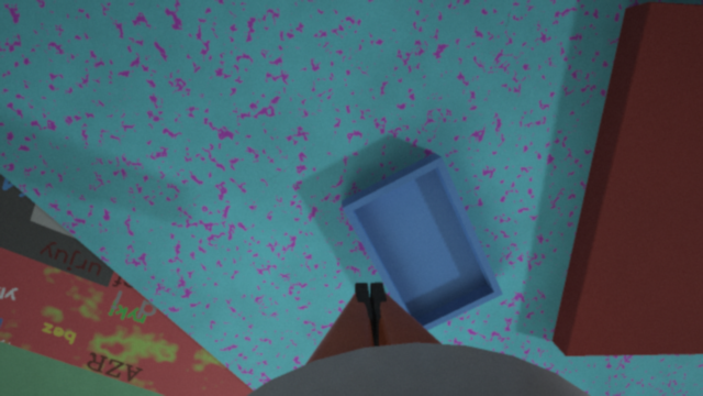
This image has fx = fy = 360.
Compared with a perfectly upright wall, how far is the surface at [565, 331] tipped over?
roughly 1°

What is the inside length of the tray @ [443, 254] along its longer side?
roughly 71 millimetres

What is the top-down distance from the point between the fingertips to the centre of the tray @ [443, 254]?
roughly 31 millimetres

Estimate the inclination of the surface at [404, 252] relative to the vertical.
roughly 90°

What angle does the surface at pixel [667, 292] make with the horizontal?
roughly 0°

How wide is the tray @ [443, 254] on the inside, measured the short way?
roughly 43 millimetres

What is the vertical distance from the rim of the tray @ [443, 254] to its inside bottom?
roughly 8 millimetres

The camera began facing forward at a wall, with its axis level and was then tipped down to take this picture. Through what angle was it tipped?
roughly 73°

